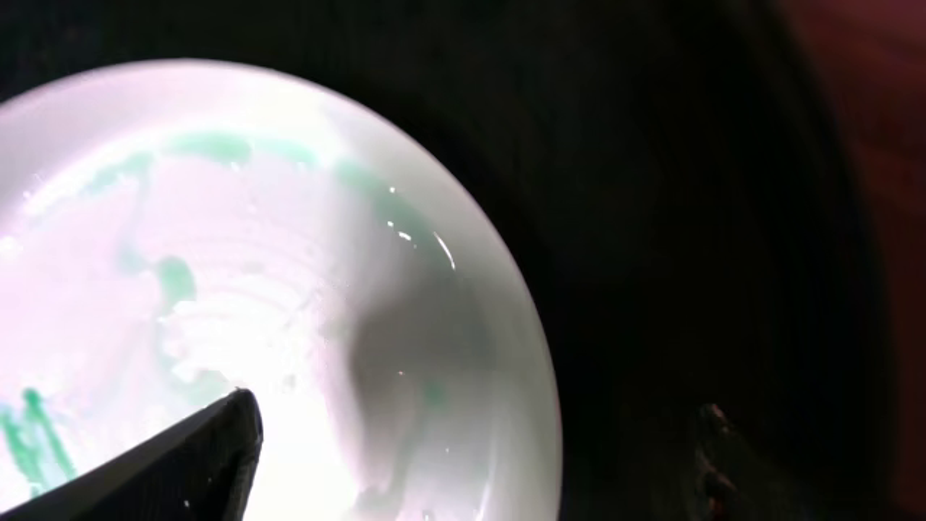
Query: Want the plate at pixel <290, 217> farther from the image centre? Push it from which side, left or right? Format: JSON
Result: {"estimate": "right"}
Query: Should a centred tool travel towards or away from the right side of the frame to grab the black tray at pixel <695, 217>? Format: JSON
Result: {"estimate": "towards"}
Query: If this photo were rotated 90 degrees counterclockwise, would the black tray at pixel <695, 217> end up nearer the bottom or top? Format: JSON
Result: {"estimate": "top"}
